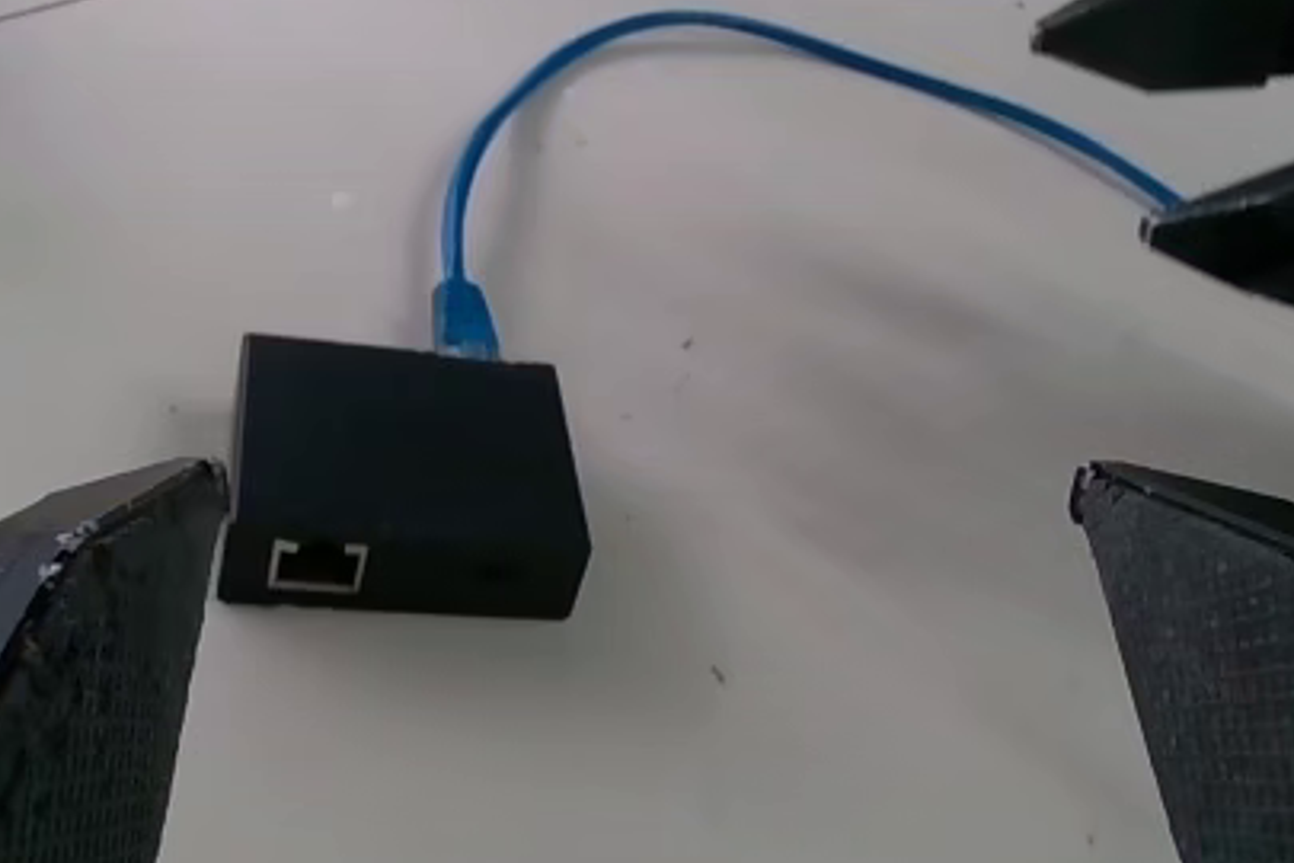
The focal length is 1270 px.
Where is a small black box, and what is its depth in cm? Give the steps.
Pixel: (404, 477)
Endpoints: (233, 467), (580, 504)
Apparent size = √((580 − 233)² + (504 − 467)²) = 349 px
Physical size ≈ 5.3 cm
Distance from the camera = focal length × physical size / apparent size = 1270 × 5.3 / 349 = 19.3 cm
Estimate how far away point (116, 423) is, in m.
0.213
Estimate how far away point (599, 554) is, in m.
0.217
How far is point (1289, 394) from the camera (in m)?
0.310
